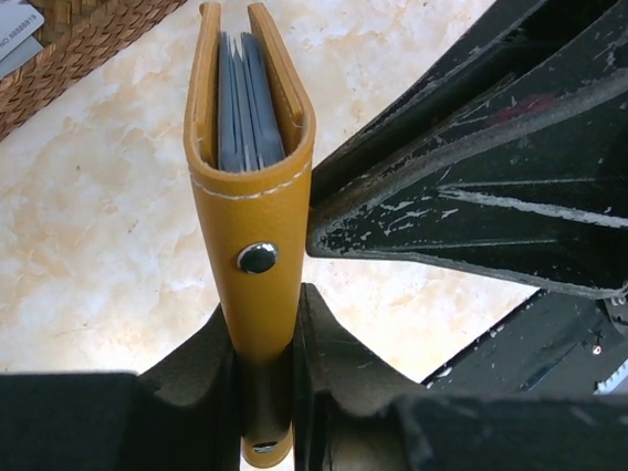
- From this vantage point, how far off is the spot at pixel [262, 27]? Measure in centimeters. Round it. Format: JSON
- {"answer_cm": 11}
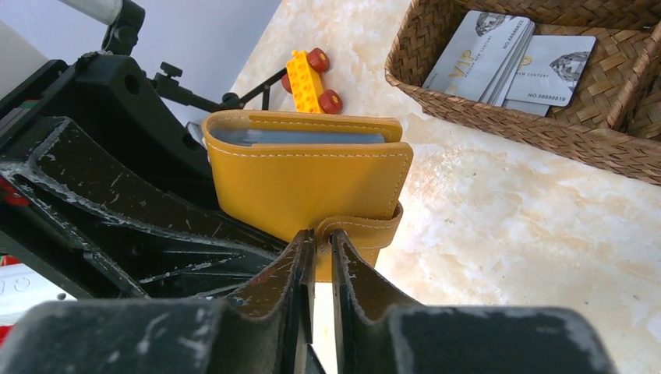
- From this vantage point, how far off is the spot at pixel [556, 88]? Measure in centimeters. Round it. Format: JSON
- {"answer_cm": 24}
